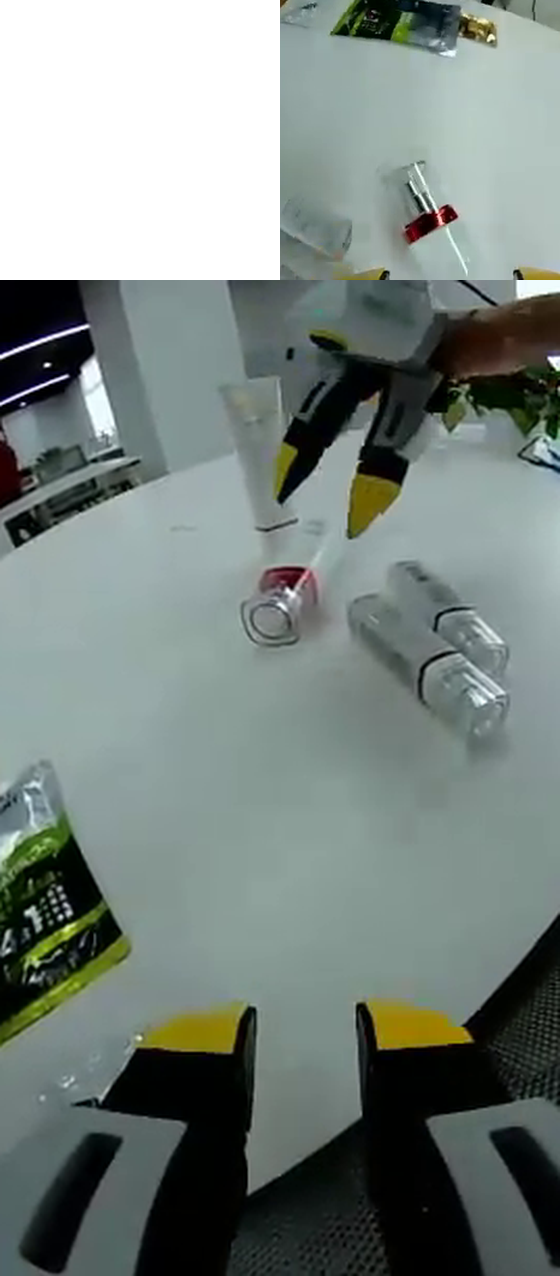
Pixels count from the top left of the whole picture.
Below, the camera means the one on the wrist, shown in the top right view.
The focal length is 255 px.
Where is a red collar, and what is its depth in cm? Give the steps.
Position in the image: (429, 224)
Opposite edges: (404, 235), (453, 209)
Size in the image = sqrt((453 - 404)^2 + (235 - 209)^2) = 55 px
Real size ≈ 3.7 cm
Depth = focal length * real size / size in the image = 255 * 3.7 / 55 = 17.2 cm
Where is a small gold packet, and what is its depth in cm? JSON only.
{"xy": [477, 29], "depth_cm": 33.0}
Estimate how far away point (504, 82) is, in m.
0.294
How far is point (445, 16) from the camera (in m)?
0.321
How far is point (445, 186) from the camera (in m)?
0.217
